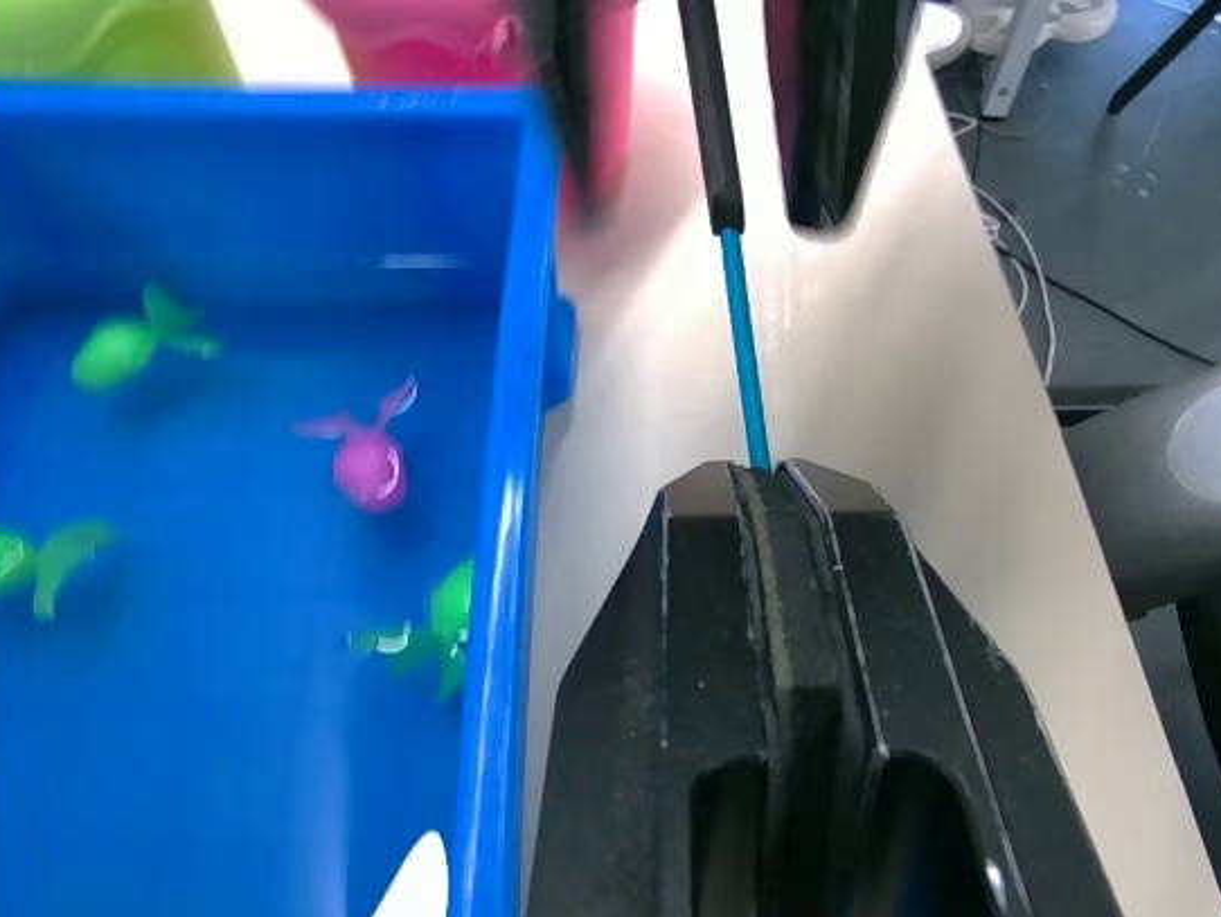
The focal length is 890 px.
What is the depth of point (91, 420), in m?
0.244
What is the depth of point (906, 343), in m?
0.296
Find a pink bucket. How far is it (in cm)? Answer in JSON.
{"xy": [402, 43], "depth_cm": 23.1}
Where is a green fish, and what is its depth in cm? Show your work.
Position in the image: (120, 348)
Edges: (77, 354), (199, 315)
Size in pixels = √((199 - 77)² + (354 - 315)²) = 128 px
Actual size ≈ 3.4 cm
Depth = focal length × actual size / size in pixels = 890 × 3.4 / 128 = 23.6 cm
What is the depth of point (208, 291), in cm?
24.7
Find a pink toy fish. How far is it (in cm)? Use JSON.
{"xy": [372, 478], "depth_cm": 22.6}
